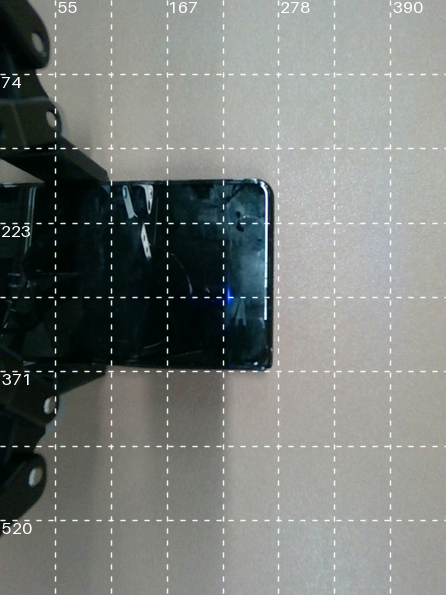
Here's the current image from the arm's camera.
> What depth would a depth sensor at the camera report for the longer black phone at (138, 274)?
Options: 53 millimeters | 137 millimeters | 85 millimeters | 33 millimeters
137 millimeters
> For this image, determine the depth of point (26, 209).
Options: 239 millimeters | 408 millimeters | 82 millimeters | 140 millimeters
140 millimeters
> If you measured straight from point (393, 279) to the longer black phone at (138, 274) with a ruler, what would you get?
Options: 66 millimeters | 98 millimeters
98 millimeters
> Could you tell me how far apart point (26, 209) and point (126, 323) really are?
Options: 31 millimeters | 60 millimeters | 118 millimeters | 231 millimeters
60 millimeters
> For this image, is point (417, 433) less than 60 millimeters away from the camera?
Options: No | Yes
No
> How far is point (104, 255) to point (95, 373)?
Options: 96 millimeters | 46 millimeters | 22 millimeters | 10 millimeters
46 millimeters
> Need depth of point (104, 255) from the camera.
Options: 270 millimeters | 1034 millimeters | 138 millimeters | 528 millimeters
138 millimeters
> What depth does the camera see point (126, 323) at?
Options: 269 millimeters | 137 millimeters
137 millimeters
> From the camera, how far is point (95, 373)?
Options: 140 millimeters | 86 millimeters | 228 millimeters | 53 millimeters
140 millimeters
